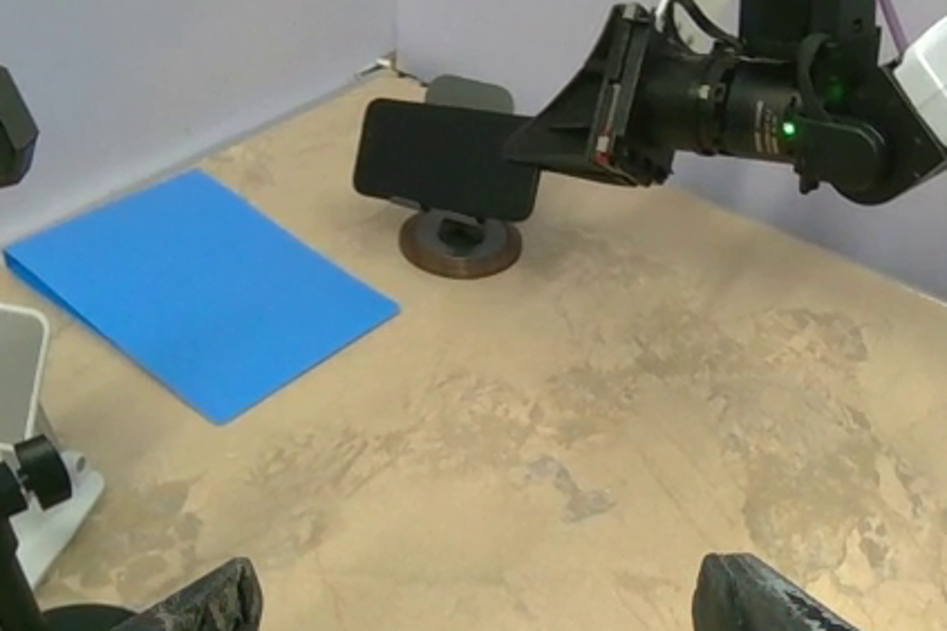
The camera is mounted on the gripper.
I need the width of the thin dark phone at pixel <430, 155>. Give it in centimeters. Probably around 7.0 centimeters.
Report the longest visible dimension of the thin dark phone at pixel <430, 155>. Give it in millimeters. 128 millimeters or so.
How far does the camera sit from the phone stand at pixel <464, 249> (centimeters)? About 72.0 centimeters.
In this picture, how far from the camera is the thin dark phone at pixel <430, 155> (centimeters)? The depth is 66.6 centimeters.
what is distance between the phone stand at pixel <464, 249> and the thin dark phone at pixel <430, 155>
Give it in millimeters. Close to 80 millimeters.
